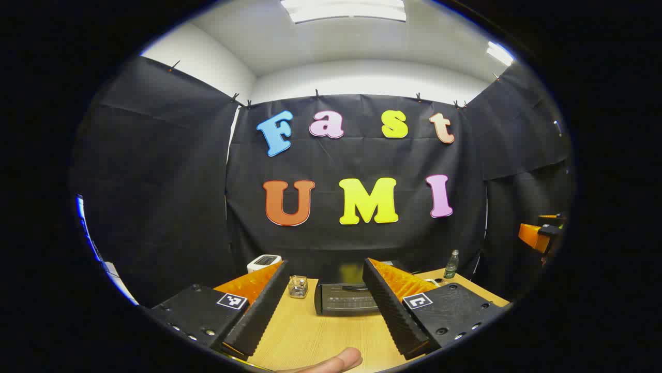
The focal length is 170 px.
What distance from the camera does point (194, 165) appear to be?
78.2 centimetres

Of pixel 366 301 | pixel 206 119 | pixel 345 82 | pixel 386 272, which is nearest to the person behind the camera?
pixel 386 272

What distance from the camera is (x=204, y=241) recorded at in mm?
772

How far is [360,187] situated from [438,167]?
0.52m

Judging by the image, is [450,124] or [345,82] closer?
[450,124]

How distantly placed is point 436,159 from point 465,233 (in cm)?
58.1

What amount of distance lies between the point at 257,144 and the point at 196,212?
62.9cm

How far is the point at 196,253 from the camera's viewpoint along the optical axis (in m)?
0.70

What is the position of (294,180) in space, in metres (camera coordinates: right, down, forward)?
(-0.197, -0.066, 0.928)

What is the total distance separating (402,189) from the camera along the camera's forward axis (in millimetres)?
875

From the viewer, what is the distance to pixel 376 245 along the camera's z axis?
0.82m

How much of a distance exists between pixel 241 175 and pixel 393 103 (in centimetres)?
115.6

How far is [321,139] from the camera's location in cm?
94.8

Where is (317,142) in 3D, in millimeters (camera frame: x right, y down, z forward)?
(-66, -321, 947)

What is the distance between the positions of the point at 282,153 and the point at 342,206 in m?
0.50

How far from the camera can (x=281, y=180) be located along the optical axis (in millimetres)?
929

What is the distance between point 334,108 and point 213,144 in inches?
34.22

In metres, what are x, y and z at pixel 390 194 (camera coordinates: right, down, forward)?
(0.343, 0.024, 0.879)

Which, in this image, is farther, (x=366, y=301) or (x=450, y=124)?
(x=450, y=124)

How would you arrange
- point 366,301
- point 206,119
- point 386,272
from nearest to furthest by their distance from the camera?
point 386,272
point 366,301
point 206,119

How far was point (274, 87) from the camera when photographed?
4.067ft

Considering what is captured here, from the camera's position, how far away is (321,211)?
0.90 metres

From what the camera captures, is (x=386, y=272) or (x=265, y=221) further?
(x=265, y=221)
